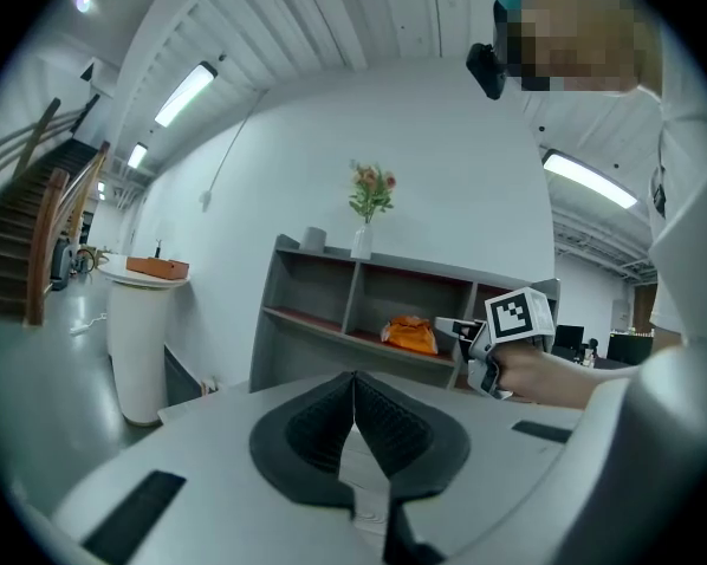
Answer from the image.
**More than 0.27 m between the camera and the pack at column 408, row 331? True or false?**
true

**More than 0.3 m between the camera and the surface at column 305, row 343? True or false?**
true

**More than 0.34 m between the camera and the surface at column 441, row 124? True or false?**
true

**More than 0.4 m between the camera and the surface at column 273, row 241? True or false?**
true

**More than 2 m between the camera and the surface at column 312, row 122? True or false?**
false

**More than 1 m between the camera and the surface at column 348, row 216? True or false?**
false

